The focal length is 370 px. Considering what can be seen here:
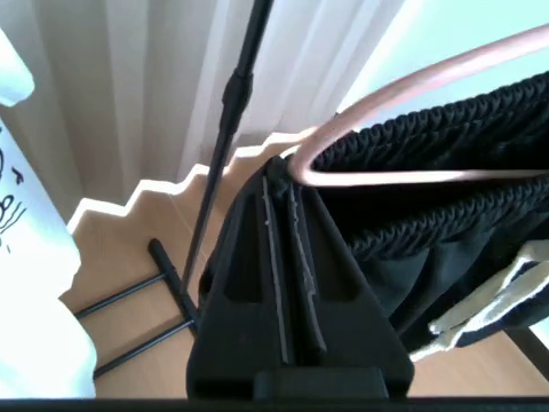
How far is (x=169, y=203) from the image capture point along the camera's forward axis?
1.33m

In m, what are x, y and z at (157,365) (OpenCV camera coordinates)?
(-0.331, 0.450, 1.010)

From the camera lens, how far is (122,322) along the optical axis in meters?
1.06

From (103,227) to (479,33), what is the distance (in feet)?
4.16

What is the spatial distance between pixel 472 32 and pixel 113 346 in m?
1.34

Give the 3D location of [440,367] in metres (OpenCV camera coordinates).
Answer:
(0.548, 0.536, 1.244)

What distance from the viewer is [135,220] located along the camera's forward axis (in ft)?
4.09

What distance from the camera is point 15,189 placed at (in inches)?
16.33

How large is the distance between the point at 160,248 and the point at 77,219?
302 mm

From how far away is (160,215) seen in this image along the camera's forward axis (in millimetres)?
1285

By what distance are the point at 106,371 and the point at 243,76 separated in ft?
2.99

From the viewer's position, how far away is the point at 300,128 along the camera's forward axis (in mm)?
1516

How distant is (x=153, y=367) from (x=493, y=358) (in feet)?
3.74

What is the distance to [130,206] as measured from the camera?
127.1 cm

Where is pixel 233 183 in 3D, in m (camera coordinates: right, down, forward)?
(-0.161, -0.087, 1.434)

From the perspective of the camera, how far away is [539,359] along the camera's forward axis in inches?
51.19

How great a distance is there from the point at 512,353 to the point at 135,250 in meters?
1.36

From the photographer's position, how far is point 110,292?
1.09 m
